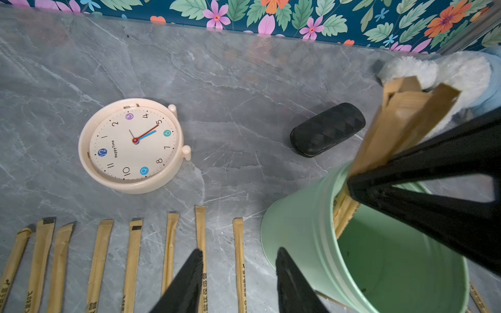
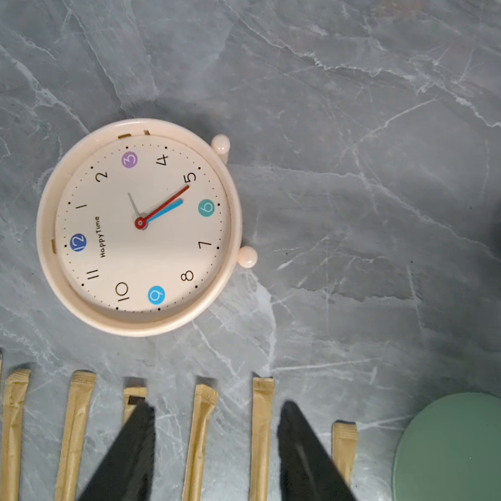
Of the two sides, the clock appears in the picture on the left.
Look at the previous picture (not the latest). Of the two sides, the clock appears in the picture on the left.
